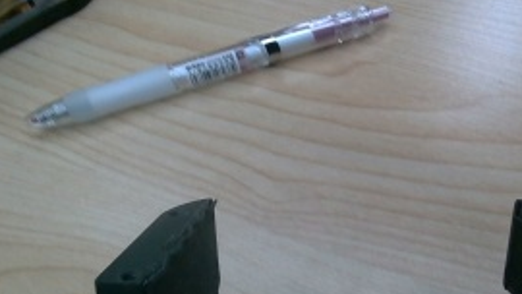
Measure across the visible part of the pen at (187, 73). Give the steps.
Real span ≈ 14.9 cm
Endpoints: (29, 122), (390, 11)
Span in the image = sqrt((390 - 29)^2 + (122 - 11)^2) = 378 px
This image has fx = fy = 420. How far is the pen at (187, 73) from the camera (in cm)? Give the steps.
Depth = focal length * real span / span in the image = 420 * 14.9 / 378 = 16.6 cm
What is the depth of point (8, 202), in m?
0.142
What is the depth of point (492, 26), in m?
0.186
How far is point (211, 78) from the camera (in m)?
0.166
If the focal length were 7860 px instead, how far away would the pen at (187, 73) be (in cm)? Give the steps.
Depth = focal length * real span / span in the image = 7860 * 14.9 / 378 = 309.8 cm
